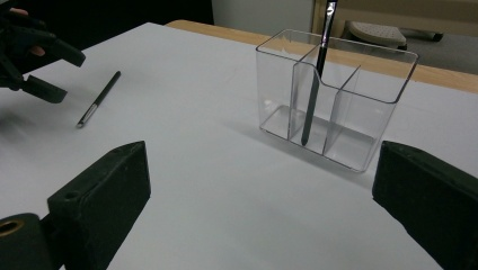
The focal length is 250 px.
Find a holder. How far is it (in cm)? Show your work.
Position in the image: (368, 71)
Edge pixels: (256, 56), (390, 114)
Size in the image = √((390 − 256)² + (114 − 56)²) = 146 px
Physical size ≈ 12.5 cm
Distance = focal length × physical size / size in the image = 250 × 12.5 / 146 = 21.4 cm
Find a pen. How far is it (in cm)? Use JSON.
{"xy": [97, 102], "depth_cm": 36.6}
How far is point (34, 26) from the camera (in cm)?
33.0
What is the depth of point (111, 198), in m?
0.065
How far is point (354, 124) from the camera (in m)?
0.208
